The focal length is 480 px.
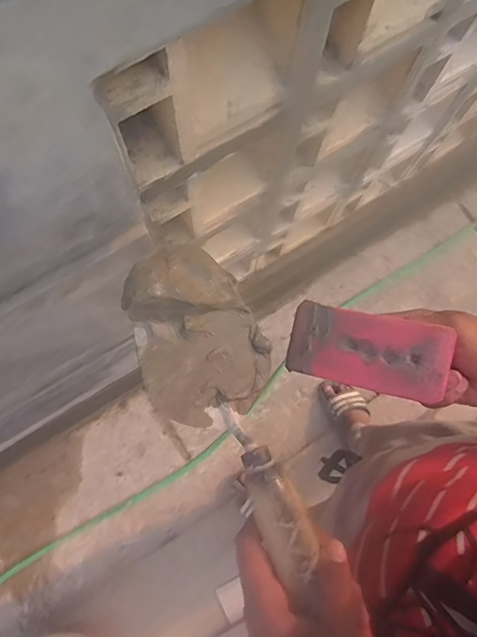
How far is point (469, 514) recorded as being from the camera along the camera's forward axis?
14.25 inches

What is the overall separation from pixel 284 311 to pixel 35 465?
940 millimetres

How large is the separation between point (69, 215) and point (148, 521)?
1.30 metres

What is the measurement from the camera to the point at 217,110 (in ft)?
1.45

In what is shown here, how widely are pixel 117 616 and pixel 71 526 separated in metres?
0.30

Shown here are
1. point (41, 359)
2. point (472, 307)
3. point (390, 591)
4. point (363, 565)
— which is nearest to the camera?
point (390, 591)

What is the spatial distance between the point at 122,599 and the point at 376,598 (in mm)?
1343

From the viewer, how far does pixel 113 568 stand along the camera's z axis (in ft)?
4.76

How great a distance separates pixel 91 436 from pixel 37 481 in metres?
0.25

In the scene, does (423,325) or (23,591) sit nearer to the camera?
(423,325)

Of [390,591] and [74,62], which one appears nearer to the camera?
[74,62]

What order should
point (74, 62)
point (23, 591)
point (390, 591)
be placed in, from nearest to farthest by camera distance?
point (74, 62)
point (390, 591)
point (23, 591)

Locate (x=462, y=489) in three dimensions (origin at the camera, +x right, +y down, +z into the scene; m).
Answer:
(0.184, 0.140, 0.391)

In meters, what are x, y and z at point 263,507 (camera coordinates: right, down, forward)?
(0.016, 0.122, 0.307)

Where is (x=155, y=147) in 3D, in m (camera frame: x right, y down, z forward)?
(-0.082, -0.169, 0.471)

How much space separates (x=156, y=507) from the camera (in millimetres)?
1459

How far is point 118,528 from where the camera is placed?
1463mm

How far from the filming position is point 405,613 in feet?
1.06

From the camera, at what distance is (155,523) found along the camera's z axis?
1.46 m

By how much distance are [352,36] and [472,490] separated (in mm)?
423

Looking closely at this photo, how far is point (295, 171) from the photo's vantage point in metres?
0.70

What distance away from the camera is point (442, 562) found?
1.078ft

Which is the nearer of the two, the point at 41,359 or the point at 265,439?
the point at 41,359
